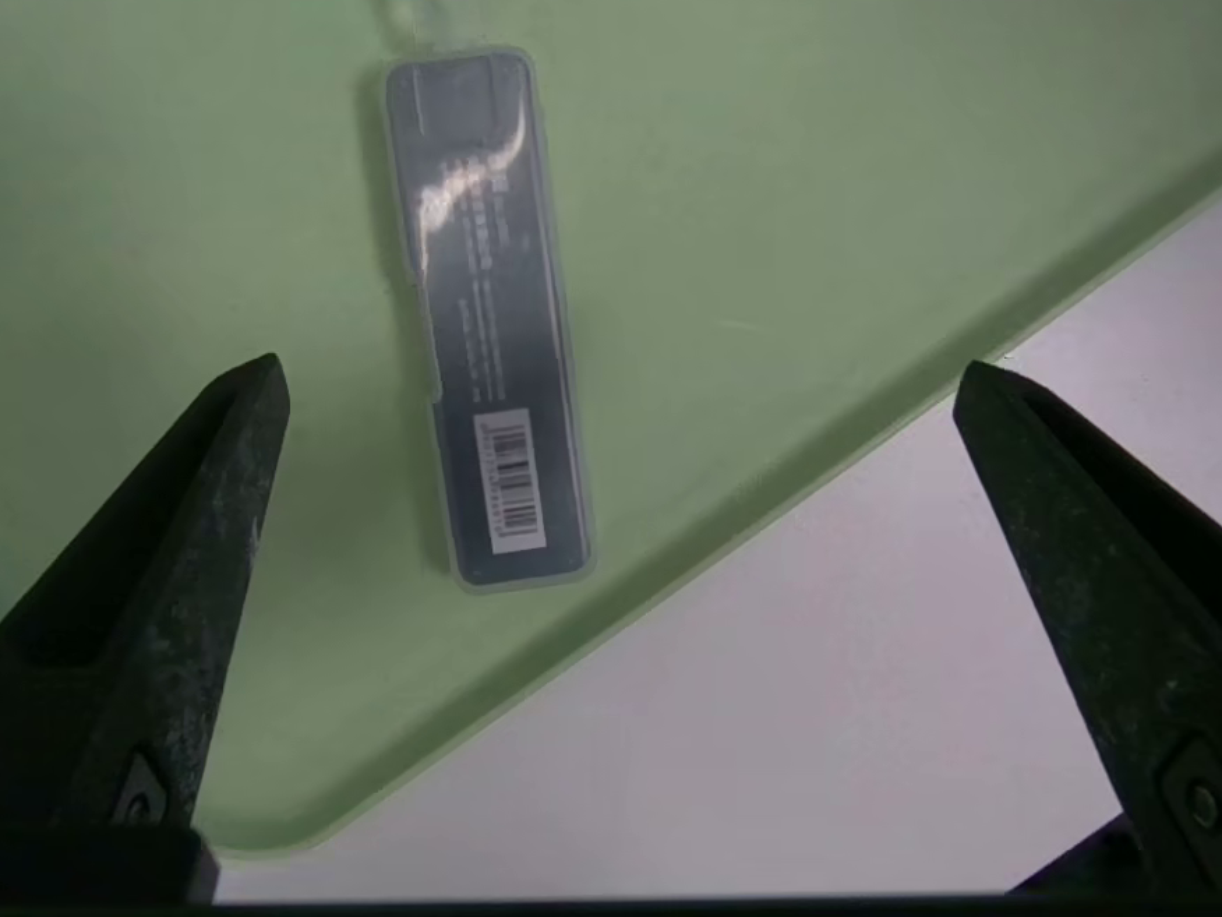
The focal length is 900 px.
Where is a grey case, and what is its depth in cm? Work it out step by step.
Pixel: (490, 317)
Opposite edges: (452, 55), (536, 582)
Apparent span = √((536 − 452)² + (582 − 55)²) = 534 px
True span ≈ 12.3 cm
Depth = focal length × true span / apparent span = 900 × 12.3 / 534 = 20.7 cm
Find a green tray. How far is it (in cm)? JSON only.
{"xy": [16, 191], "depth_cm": 21.3}
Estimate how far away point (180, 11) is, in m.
0.209
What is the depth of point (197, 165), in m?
0.214
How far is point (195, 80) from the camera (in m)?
0.211
